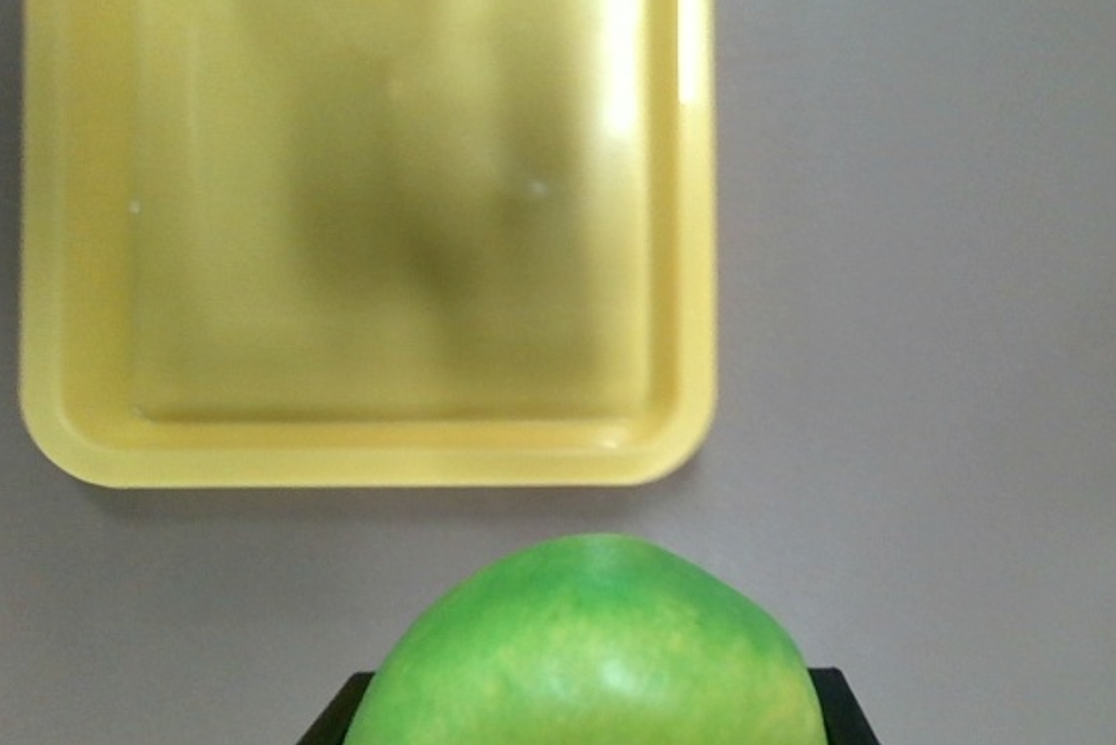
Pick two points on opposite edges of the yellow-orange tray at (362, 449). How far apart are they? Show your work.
Physical size: about 26.0 cm
Edge pixels: (23, 201), (715, 201)
Size in pixels = 715 - 23 = 692 px
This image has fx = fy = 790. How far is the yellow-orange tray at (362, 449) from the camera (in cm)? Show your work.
Distance = focal length * physical size / size in pixels = 790 * 26.0 / 692 = 29.7 cm
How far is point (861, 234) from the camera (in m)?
0.34
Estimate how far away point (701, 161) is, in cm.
31.1
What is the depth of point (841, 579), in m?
0.34
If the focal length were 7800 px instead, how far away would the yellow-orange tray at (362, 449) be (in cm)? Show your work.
Distance = focal length * physical size / size in pixels = 7800 * 26.0 / 692 = 293.1 cm
